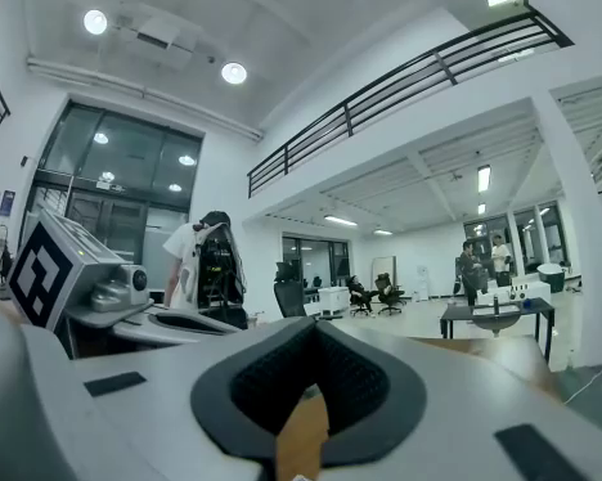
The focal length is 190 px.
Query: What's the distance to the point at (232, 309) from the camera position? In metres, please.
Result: 1.0 m
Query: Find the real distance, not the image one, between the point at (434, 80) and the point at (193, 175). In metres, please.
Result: 5.1 m
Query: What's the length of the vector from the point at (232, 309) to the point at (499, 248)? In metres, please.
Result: 5.4 m
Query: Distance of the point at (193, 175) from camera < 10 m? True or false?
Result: true
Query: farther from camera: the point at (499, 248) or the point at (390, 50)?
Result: the point at (499, 248)
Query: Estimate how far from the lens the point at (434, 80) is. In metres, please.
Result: 1.6 m
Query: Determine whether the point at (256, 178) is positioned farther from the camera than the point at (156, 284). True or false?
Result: true
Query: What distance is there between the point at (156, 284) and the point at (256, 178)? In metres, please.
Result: 3.4 m
